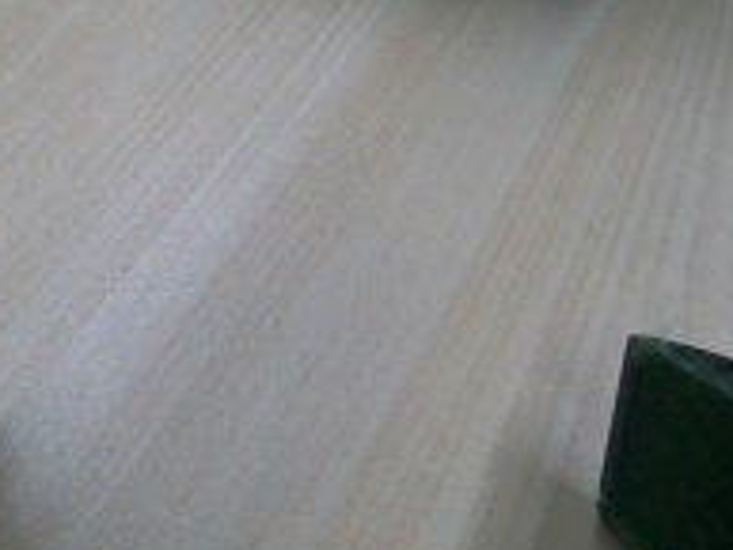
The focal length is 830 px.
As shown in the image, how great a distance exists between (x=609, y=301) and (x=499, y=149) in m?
0.030

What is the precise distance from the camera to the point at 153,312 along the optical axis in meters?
0.113

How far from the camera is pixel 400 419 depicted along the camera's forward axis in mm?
111

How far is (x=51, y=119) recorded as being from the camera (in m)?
0.127

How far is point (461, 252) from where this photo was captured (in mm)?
126

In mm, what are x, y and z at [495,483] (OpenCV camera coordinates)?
(16, 27, 108)

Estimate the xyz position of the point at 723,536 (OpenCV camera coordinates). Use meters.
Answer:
(0.032, 0.024, 0.081)

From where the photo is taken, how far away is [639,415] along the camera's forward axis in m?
0.090

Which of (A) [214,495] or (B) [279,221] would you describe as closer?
(A) [214,495]

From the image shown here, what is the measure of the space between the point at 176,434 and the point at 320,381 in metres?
0.021

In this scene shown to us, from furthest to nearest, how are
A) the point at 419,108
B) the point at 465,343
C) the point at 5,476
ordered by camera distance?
the point at 419,108
the point at 465,343
the point at 5,476

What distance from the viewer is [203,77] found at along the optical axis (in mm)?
136

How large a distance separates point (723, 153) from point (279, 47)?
0.073 meters

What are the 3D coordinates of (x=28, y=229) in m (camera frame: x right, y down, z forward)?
(-0.050, -0.007, 0.116)

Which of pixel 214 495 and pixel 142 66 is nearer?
pixel 214 495

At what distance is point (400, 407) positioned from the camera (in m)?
0.112

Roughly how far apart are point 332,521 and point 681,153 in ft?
0.273

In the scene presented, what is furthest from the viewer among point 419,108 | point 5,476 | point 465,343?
point 419,108

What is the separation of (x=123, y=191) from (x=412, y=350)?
0.049 m

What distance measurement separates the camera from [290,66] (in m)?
0.141

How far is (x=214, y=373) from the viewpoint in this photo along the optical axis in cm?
10.9

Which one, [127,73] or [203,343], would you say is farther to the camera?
[127,73]

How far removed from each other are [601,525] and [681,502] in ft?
0.079
